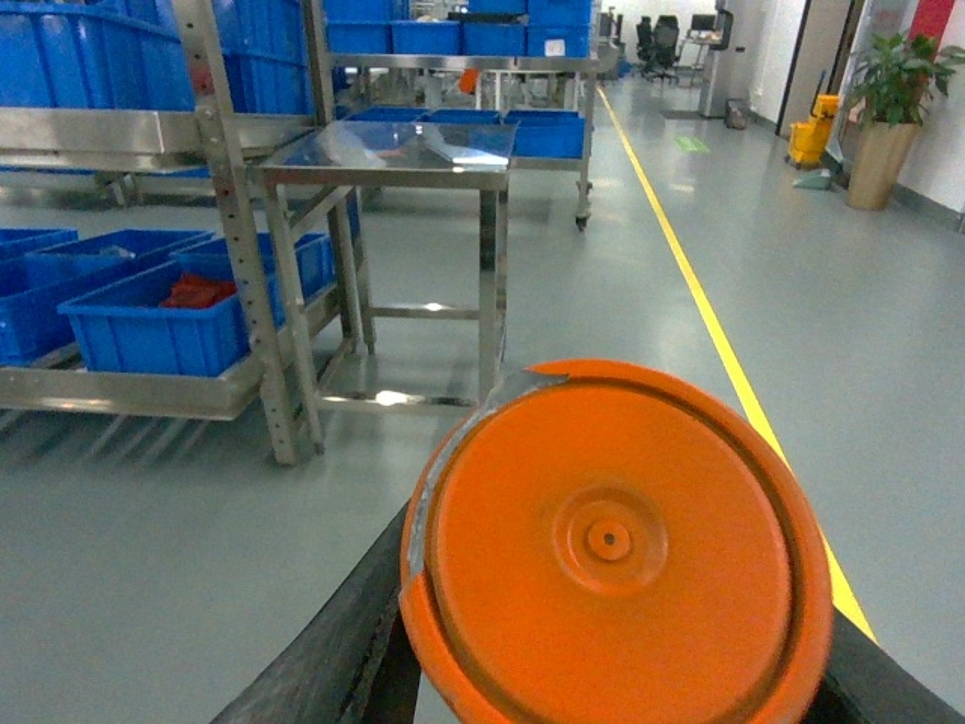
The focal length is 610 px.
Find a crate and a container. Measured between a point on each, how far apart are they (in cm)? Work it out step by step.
Crate: at (71, 56), depth ~ 101.8 cm
Container: at (608, 509), depth ~ 6.8 cm
Offset in the image plane ~ 91.2 cm
Depth offset = 101.8 - 6.8 = 95.0 cm
Straight-line distance = sqrt(offset in the image plane**2 + depth offset**2) = sqrt(91.2**2 + 95.0**2) = 131.7 cm
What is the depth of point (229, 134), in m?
1.195
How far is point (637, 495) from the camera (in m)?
0.068
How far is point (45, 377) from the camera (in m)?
1.360
